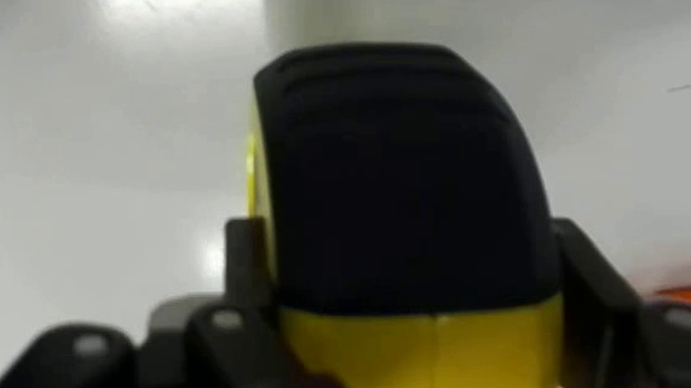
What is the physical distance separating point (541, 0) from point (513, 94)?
0.028 m

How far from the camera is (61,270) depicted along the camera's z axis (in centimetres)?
27.0

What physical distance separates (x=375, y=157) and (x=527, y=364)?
0.039 metres

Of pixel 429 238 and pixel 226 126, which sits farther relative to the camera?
pixel 226 126

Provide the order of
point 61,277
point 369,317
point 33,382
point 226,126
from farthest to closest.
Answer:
point 61,277 > point 226,126 > point 369,317 > point 33,382

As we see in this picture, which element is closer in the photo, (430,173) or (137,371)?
(137,371)

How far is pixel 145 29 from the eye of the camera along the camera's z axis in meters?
0.199

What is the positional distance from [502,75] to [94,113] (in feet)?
0.328

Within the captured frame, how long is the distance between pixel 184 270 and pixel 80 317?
0.157ft

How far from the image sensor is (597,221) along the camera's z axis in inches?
10.05

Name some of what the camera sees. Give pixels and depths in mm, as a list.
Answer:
- tabletop (57, 134): 225 mm

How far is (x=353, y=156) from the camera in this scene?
144 millimetres

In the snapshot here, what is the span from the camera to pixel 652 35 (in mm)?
206

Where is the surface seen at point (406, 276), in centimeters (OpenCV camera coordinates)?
(0.9, 1.2, 13.7)

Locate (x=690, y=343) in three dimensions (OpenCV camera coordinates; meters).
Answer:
(0.045, 0.020, 0.126)

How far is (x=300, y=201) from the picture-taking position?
0.140 m

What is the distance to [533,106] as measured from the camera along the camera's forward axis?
0.221 meters

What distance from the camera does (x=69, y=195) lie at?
0.243 meters
